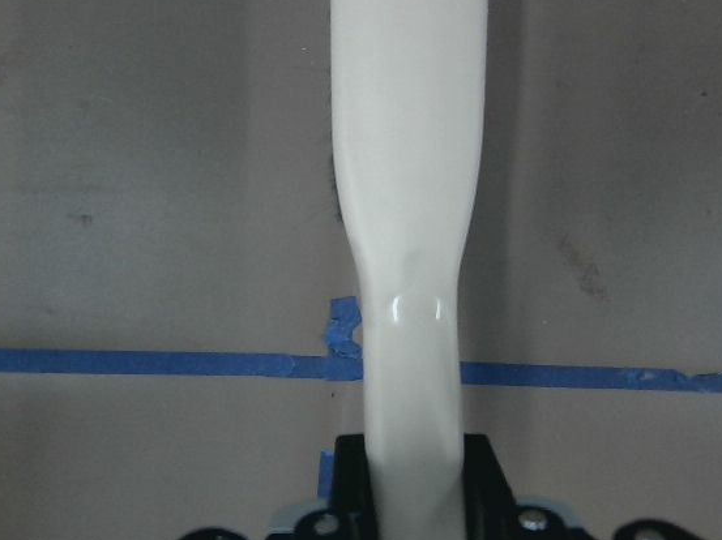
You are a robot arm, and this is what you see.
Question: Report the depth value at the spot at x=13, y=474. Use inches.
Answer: Somewhere near 10.0 in.

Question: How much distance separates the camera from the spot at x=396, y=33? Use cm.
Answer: Close to 14.5 cm.

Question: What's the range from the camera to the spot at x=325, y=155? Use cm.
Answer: The spot at x=325, y=155 sits about 25.3 cm away.

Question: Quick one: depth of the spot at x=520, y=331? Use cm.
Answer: Somewhere near 26.9 cm.

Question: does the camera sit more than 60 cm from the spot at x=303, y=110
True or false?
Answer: false

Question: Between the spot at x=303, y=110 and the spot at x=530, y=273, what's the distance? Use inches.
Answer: About 4.7 in apart.

